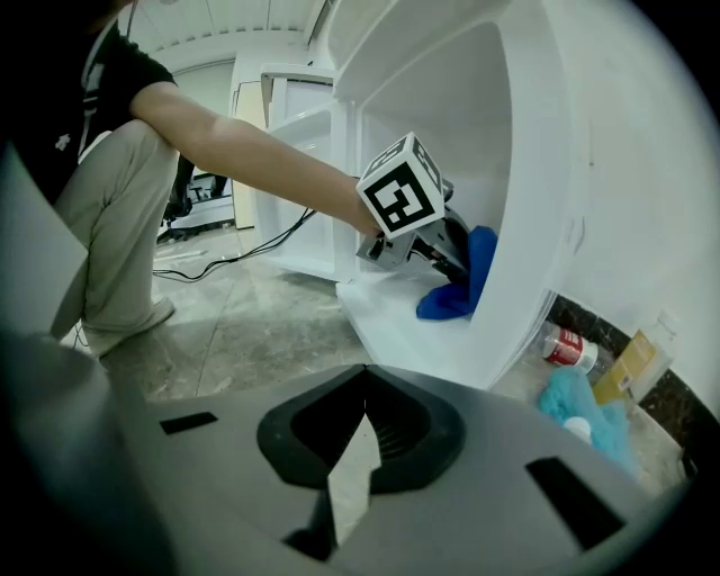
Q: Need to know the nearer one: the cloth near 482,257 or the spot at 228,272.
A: I'd say the cloth near 482,257.
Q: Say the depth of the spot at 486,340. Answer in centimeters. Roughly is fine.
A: Approximately 11 centimeters.
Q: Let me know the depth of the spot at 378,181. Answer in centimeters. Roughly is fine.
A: 14 centimeters, roughly.
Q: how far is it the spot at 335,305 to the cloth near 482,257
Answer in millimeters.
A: Looks like 286 millimeters.
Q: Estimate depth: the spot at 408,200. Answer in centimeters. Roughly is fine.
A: 14 centimeters.
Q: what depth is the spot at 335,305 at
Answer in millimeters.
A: The depth is 365 millimeters.
